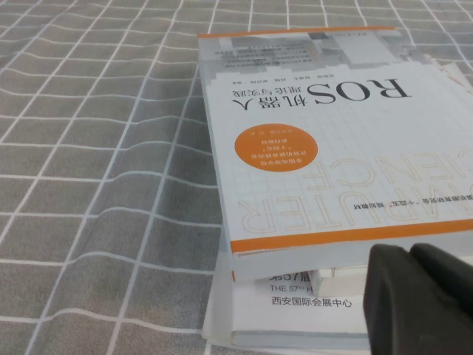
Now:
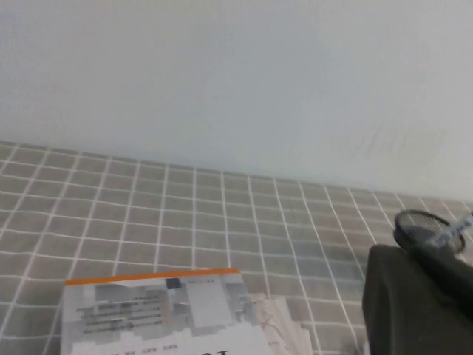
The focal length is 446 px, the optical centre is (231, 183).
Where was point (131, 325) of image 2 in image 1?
[277, 62]
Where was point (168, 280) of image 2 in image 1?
[311, 34]
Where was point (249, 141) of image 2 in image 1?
out of view
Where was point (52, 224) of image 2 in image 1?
[175, 27]
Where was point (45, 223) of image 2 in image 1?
[168, 26]
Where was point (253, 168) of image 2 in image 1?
out of view
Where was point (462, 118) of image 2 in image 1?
out of view
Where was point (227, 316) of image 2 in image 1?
[389, 57]
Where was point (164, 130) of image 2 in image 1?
out of view
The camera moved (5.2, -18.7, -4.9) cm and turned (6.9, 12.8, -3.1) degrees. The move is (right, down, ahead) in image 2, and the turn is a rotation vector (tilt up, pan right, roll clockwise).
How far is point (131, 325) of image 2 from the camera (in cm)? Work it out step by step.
In image 1: (277, 62)
Lens distortion: small
Without the rotation = (277, 62) rotated by (-6.9, -12.8, 3.1) degrees = (182, 118)
Shift in y = 118 − 325 = -207 px
Pixels from centre = 118 − 183 = -65 px
Depth = (focal length × move down − pixels from centre × move ahead) ÷ shift = (446 × (-18.7) − (-65) × (-4.9)) ÷ (-207) = (-8340.2 − 318.5) ÷ (-207) = -8658.7 ÷ (-207) = 41.8 cm
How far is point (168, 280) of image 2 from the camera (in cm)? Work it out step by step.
In image 1: (311, 34)
Lens distortion: small
Without the rotation = (311, 34) rotated by (-6.9, -12.8, 3.1) degrees = (216, 95)
Shift in y = 95 − 280 = -185 px
Pixels from centre = 95 − 183 = -88 px
Depth = (focal length × move down − pixels from centre × move ahead) ÷ shift = (446 × (-18.7) − (-88) × (-4.9)) ÷ (-185) = (-8340.2 − 431.2) ÷ (-185) = -8771.4 ÷ (-185) = 47.4 cm
